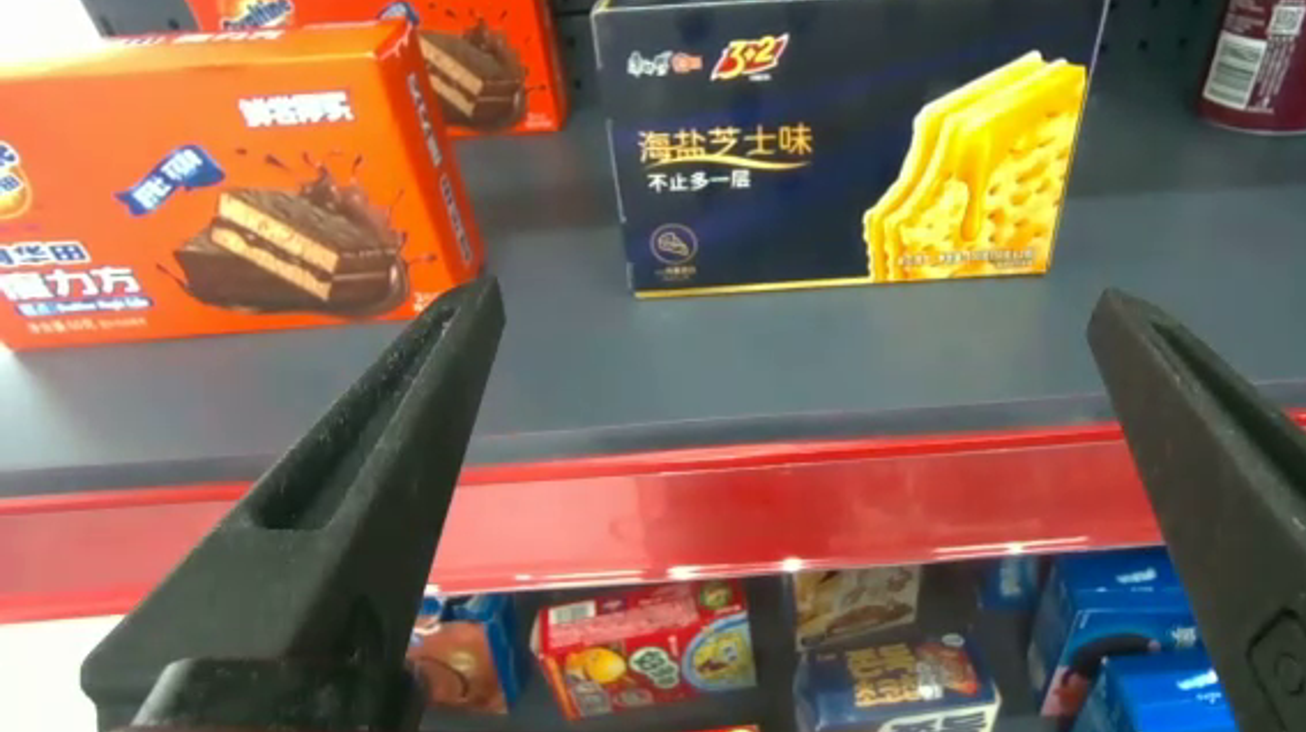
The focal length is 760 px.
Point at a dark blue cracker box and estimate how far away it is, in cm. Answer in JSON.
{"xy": [908, 689], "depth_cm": 43.0}
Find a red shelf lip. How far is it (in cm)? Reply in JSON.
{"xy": [761, 507], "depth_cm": 23.6}
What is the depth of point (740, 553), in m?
0.242
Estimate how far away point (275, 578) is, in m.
0.069
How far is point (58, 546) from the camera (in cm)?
23.5
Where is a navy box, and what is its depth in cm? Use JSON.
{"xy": [841, 111], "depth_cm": 24.6}
